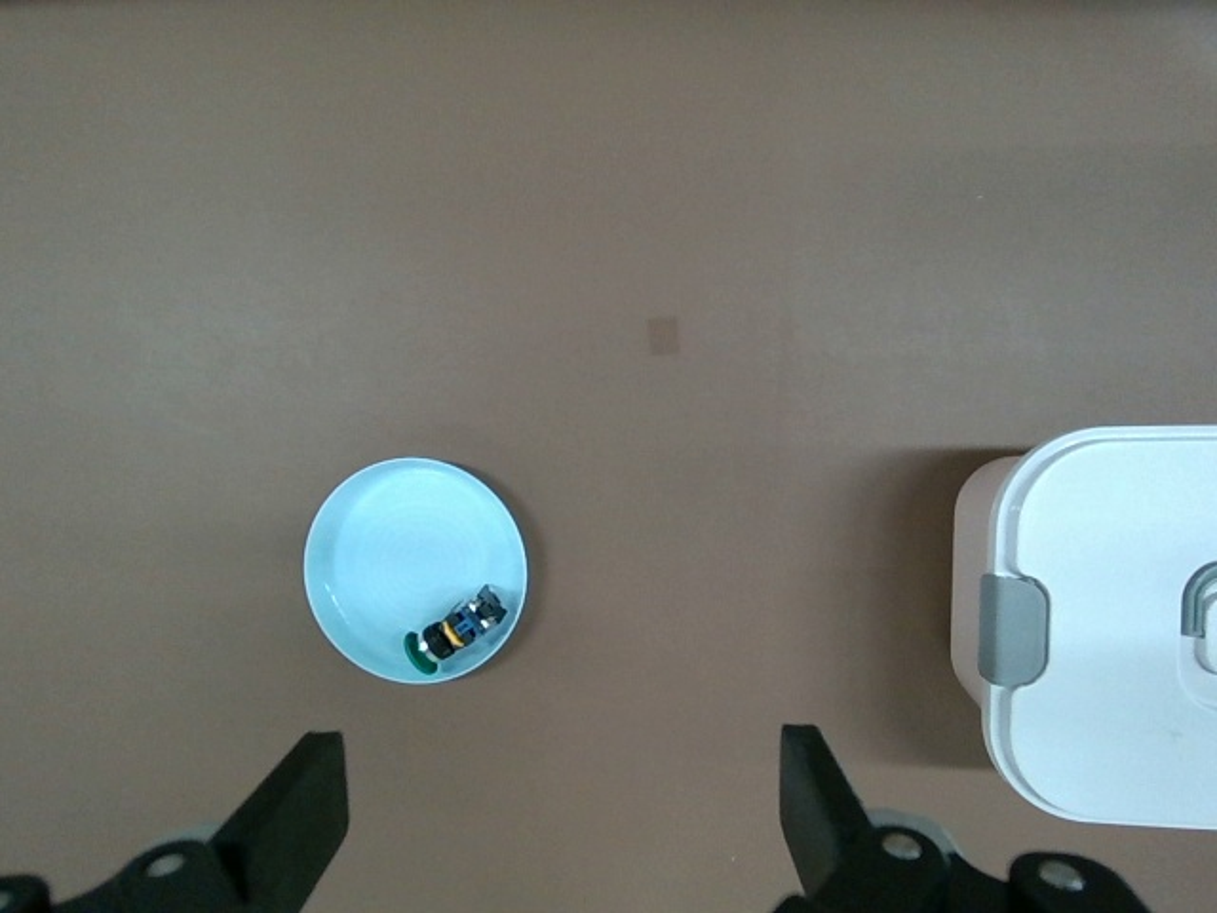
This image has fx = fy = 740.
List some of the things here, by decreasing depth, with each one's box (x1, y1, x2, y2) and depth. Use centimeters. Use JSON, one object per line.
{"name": "light blue plate", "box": [304, 458, 527, 685], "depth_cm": 61.1}
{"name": "small toy figure", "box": [405, 586, 508, 675], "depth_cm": 57.6}
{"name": "white plastic storage box", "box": [953, 426, 1217, 829], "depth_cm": 42.5}

